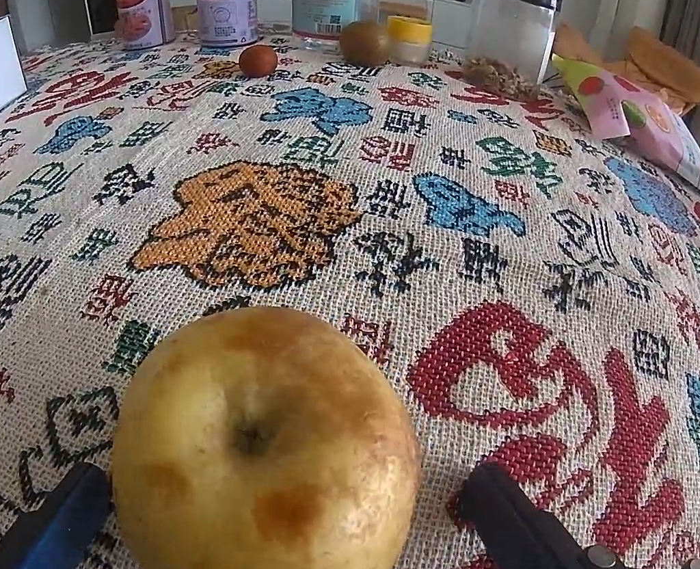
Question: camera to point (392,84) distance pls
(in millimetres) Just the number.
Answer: 326

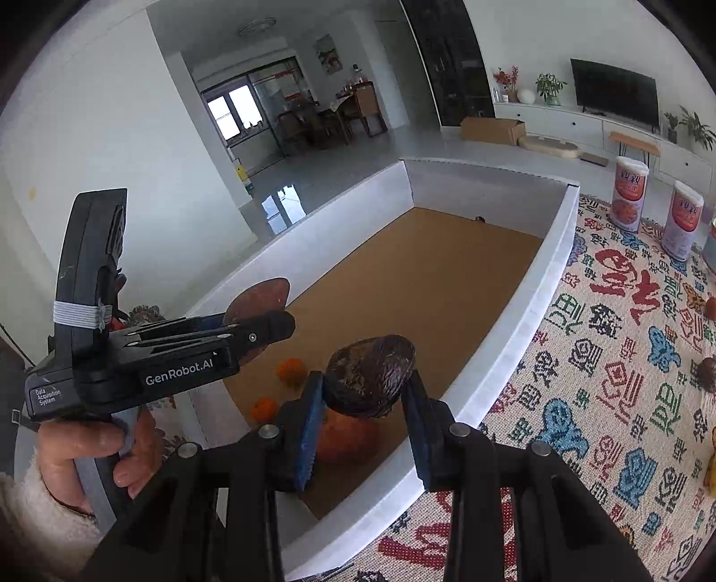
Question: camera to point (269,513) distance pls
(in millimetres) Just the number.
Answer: 50

